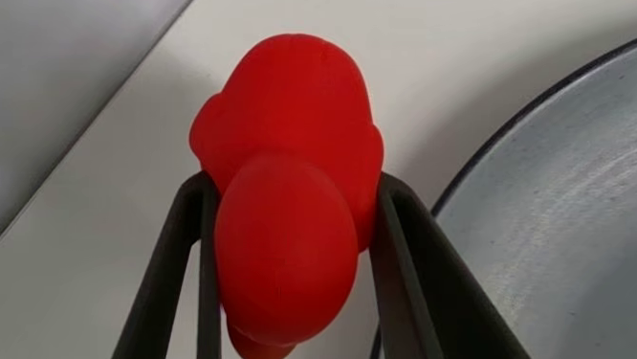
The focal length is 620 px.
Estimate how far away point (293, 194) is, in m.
0.098
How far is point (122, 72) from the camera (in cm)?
22.4
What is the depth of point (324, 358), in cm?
18.8
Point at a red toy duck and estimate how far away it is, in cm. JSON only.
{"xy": [287, 144], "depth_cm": 10.8}
